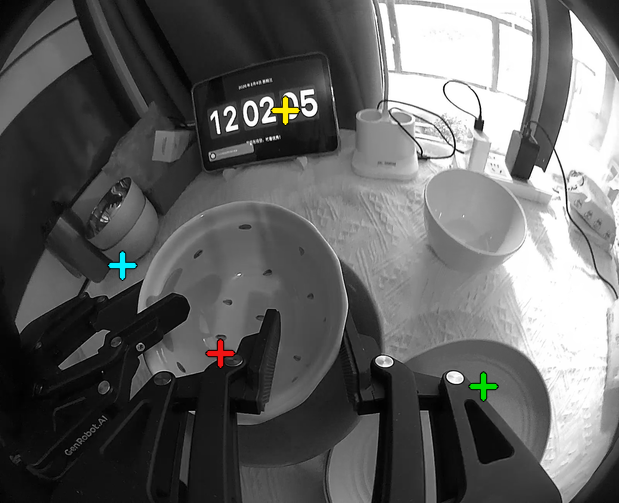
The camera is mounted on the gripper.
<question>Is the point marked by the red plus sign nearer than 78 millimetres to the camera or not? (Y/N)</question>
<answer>N.</answer>
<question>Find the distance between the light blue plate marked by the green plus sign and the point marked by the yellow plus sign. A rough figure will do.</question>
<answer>438 millimetres.</answer>
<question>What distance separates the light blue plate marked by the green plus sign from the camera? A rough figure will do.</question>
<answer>141 millimetres.</answer>
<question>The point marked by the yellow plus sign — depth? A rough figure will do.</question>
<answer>331 millimetres.</answer>
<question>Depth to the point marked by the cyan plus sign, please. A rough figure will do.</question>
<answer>332 millimetres.</answer>
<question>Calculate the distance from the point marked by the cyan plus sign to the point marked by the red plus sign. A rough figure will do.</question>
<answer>332 millimetres.</answer>
